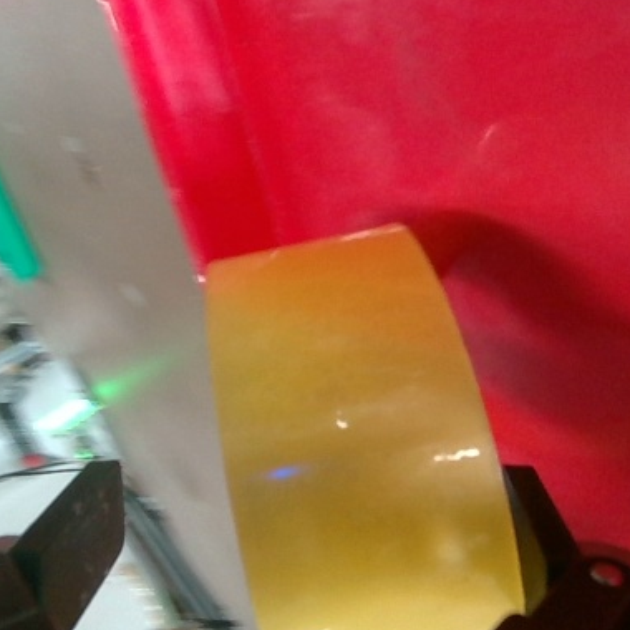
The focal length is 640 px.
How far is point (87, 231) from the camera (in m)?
0.547
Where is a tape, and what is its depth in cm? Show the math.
Pixel: (340, 411)
Edges: (228, 476), (488, 421)
Apparent size = √((488 - 228)² + (476 - 421)²) = 266 px
Real size ≈ 4.9 cm
Depth = focal length · real size / apparent size = 640 · 4.9 / 266 = 11.8 cm
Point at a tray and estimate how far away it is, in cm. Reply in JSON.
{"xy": [622, 95], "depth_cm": 11.9}
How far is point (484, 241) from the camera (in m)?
0.166
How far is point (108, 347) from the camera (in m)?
0.728
